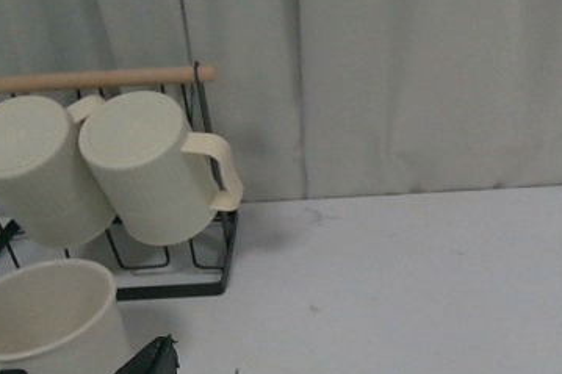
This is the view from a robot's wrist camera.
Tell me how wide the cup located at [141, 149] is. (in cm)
Best guess: 8.6 centimetres.
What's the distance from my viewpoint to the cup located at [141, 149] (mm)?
Estimated at 422 millimetres.
